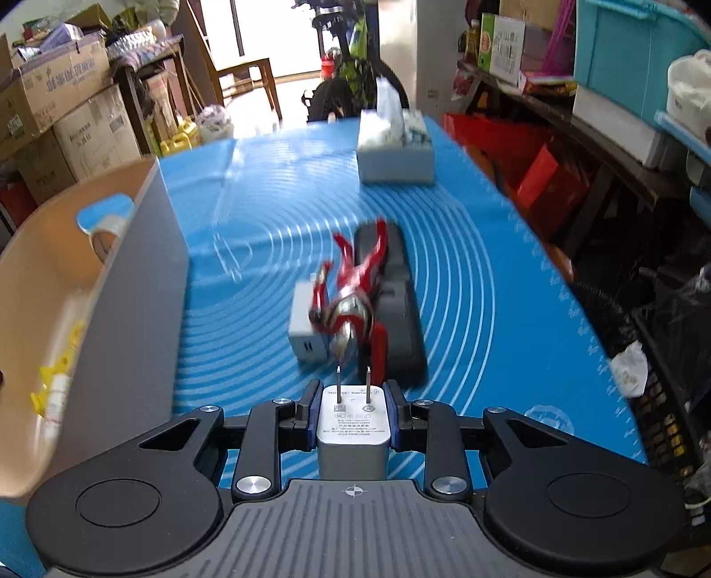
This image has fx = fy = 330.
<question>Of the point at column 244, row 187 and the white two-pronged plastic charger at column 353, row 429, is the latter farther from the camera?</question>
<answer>no</answer>
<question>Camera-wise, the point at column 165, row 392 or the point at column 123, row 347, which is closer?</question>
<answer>the point at column 123, row 347</answer>
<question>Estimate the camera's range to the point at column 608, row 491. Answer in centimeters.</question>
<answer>about 4.5 cm</answer>
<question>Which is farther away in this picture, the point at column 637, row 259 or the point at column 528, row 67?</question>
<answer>the point at column 528, row 67</answer>
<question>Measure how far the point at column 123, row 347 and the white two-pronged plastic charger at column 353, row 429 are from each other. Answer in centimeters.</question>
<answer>about 14.2 cm</answer>
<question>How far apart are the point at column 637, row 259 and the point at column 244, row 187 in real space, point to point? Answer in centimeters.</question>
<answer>about 78.8 cm</answer>
